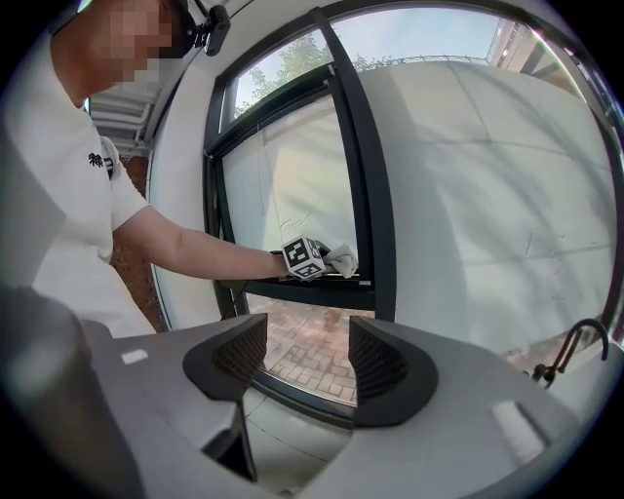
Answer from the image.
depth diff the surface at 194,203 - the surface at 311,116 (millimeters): 211
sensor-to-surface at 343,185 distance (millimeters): 508
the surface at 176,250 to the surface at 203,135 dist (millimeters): 964
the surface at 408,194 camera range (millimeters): 396
